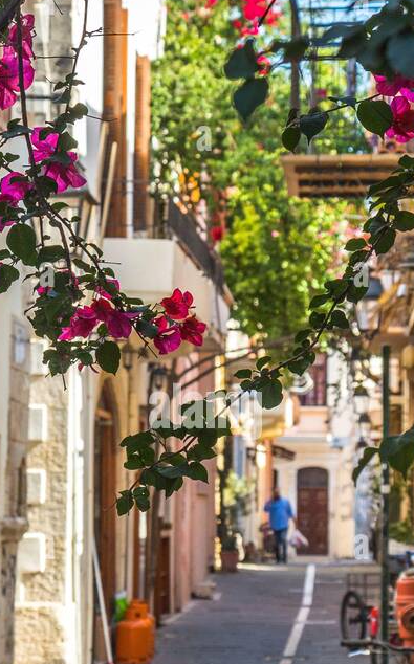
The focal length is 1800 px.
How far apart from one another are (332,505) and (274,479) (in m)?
3.28

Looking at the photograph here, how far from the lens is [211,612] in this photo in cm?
2844

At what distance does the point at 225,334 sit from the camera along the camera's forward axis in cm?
3405

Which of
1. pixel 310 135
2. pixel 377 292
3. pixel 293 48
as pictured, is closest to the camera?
pixel 293 48

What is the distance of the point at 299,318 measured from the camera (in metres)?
31.6

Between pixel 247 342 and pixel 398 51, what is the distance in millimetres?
40932

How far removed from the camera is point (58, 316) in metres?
3.98

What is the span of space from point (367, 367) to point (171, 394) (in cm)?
745

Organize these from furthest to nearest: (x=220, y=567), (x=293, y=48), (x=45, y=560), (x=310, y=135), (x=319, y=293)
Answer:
(x=220, y=567)
(x=45, y=560)
(x=319, y=293)
(x=310, y=135)
(x=293, y=48)

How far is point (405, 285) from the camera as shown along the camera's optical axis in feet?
57.2

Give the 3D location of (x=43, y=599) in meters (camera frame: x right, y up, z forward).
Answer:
(-1.60, -2.61, 17.42)

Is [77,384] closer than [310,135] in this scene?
No

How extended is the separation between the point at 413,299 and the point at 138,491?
13.9 metres

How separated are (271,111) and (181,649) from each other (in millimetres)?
8097

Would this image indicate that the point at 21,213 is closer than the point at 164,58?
Yes

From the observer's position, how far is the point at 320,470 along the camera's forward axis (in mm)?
61352

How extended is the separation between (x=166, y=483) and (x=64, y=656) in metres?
14.6

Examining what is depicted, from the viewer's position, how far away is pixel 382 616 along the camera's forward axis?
36.1 ft

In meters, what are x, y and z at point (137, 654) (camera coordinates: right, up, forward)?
(-0.77, -3.60, 19.90)

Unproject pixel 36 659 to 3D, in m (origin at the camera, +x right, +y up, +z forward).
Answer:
(-1.68, -3.21, 17.42)

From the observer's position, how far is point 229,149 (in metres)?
24.9

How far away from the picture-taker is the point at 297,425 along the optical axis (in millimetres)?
61462

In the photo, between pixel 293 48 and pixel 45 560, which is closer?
pixel 293 48
